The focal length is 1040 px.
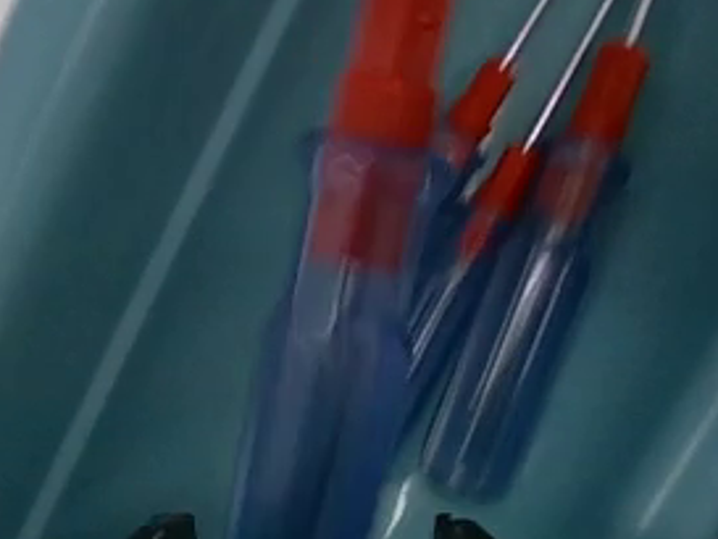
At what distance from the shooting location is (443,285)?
0.229 m

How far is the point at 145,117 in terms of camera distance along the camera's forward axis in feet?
0.630

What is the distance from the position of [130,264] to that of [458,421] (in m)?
0.080

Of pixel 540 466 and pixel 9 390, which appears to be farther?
pixel 540 466

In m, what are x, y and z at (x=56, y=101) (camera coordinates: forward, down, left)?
(0.179, -0.029, 0.052)

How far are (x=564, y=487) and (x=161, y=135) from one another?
11.2 cm

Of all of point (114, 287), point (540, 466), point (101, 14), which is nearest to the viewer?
point (101, 14)

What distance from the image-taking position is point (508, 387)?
8.83 inches

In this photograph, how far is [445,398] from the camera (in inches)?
9.07

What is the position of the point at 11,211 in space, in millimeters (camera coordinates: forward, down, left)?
(180, -10, 60)

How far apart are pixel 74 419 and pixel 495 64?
116 mm

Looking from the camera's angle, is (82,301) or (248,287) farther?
(248,287)

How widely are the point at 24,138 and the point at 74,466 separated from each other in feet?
0.238

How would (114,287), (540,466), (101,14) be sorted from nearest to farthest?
(101,14) < (114,287) < (540,466)

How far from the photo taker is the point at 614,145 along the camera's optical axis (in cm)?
22.2

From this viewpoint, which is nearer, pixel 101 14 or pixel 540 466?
pixel 101 14

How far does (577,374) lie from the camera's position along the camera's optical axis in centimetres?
22.4

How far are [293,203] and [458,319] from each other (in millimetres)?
44

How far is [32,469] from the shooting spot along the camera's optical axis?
8.04 inches

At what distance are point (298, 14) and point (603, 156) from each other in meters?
0.069

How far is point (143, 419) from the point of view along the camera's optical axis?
22.4cm

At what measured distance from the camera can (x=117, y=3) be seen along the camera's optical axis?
7.08 inches

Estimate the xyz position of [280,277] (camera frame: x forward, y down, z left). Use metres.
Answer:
(0.232, 0.002, 0.018)
